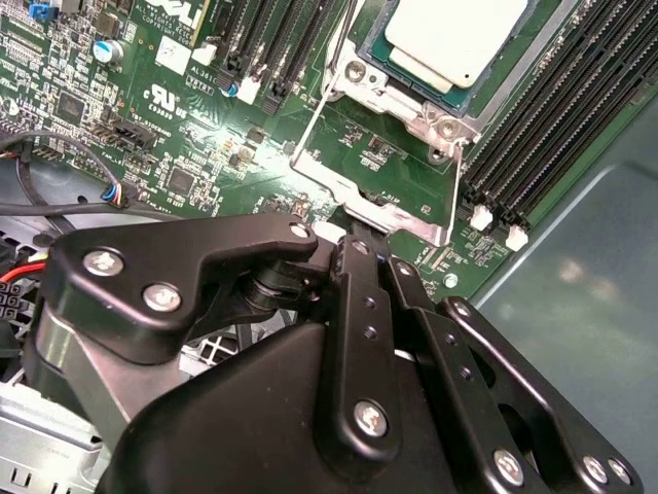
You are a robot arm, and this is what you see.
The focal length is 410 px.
[INFO] the chip @ (69,110) span across: 0.5in.
[INFO] viewer distance to the chip @ (69,110): 7.4in.
